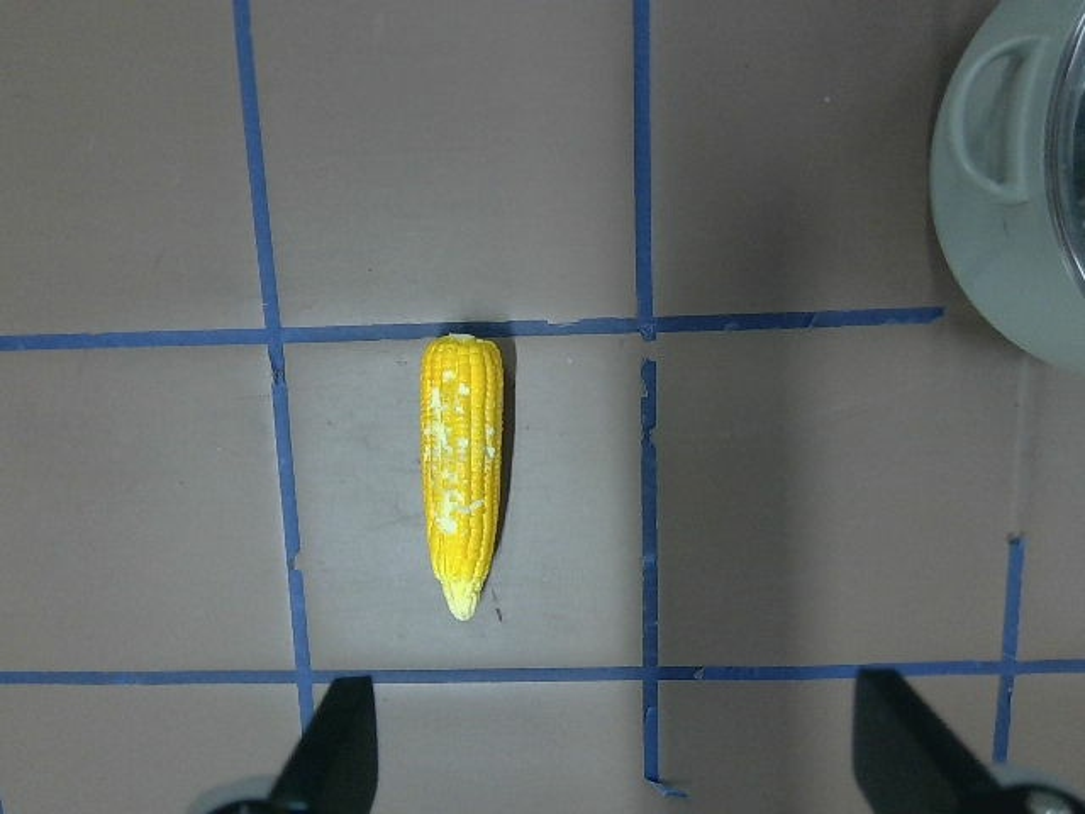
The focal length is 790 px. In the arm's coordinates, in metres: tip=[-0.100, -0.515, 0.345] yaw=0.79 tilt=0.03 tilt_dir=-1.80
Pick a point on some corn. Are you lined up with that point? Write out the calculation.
Corn: at (461, 365)
Going straight down, the gripper lands at: (586, 427)
Offset right in the picture ≈ -0.073 m
Offset up in the picture ≈ 0.045 m
Picture right, in the arm's axes = (cos(yaw), sin(yaw)) = (cos(0.79), sin(0.79)) = (0.704, 0.710)
Picture up, in the arm's axes = (-sin(yaw), cos(yaw)) = (-0.710, 0.704)
Move = offset right × picture right + offset up × picture up = -0.073 × (0.704, 0.710) + 0.045 × (-0.710, 0.704) = (-0.083, -0.020) m
Goal = tip + move = (-0.100, -0.515) + (-0.083, -0.020) = (-0.183, -0.535) m
Distance to move = √((-0.083)² + (-0.020)²) = 0.085 m
Lined up (within 0.02 m)? 0.085 ≥ 0.02, so no
